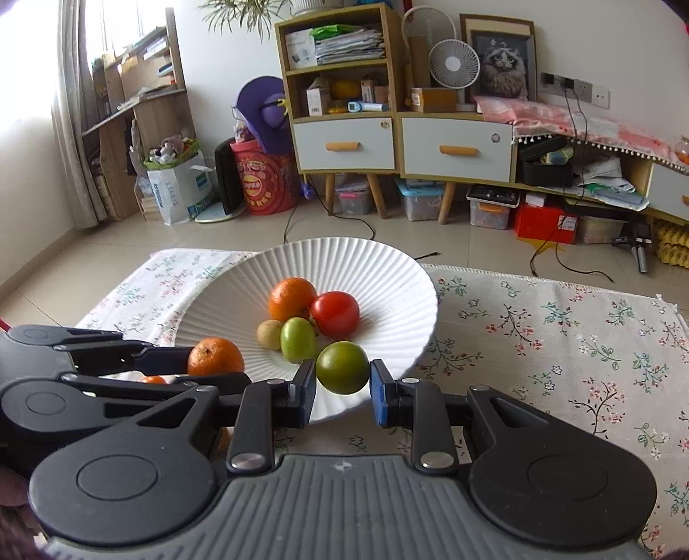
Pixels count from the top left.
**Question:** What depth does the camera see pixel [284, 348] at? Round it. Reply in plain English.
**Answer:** About 23 centimetres from the camera.

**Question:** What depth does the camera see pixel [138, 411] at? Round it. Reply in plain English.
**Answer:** About 10 centimetres from the camera.

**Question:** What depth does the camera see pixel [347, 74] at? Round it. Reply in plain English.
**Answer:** About 101 centimetres from the camera.

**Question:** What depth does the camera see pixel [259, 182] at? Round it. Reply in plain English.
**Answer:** About 126 centimetres from the camera.

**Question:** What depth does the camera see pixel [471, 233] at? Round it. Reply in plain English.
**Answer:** About 103 centimetres from the camera.

